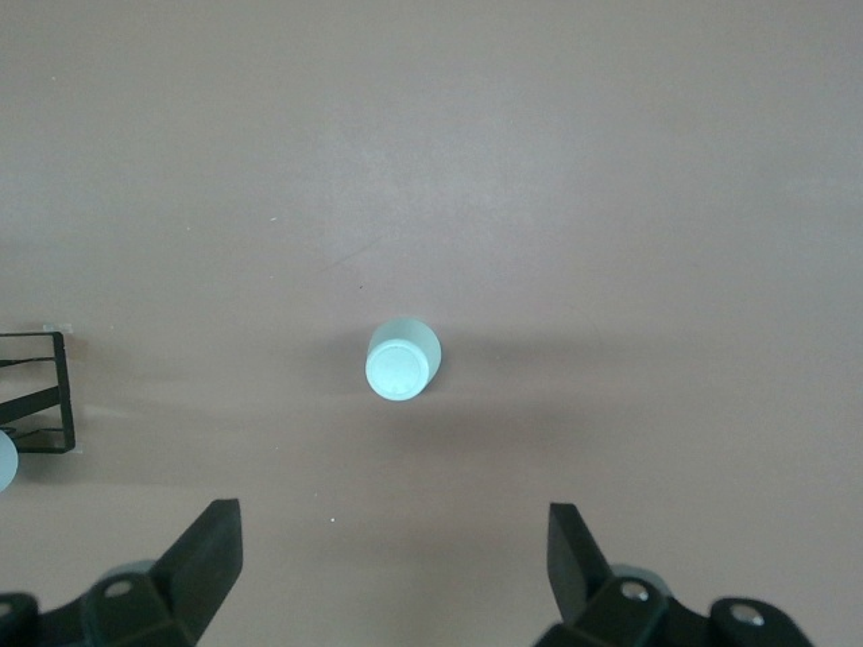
Operator: What distance lies between the light blue cup seen at (402,363) and the tips of the gripper? Measure in cm. A rough figure will do.
Robot: 30
